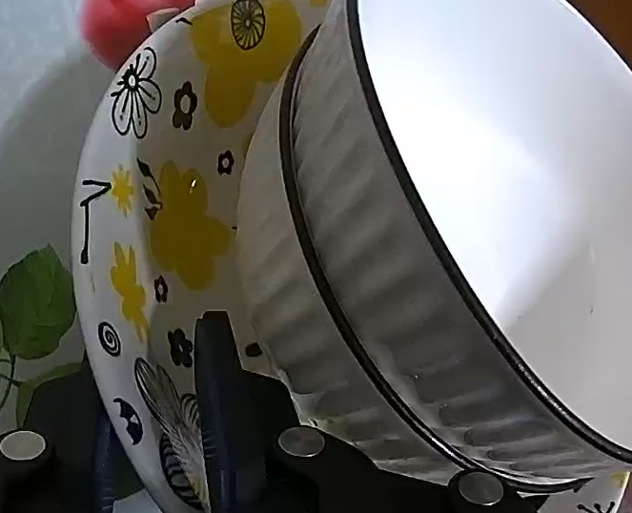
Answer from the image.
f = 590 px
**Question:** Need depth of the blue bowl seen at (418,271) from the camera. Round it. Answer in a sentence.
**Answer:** I'd need a view that shows the blue bowl, and this one doesn't.

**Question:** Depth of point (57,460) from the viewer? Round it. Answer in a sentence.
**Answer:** In this image, the depth of point (57,460) is roughly 7 cm.

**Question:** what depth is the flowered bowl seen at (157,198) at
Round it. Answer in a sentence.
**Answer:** The scene depth at the flowered bowl seen at (157,198) is 12 cm.

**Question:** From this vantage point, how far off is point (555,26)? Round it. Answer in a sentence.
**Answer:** Relative to the camera, point (555,26) sits at a depth of 14 cm.

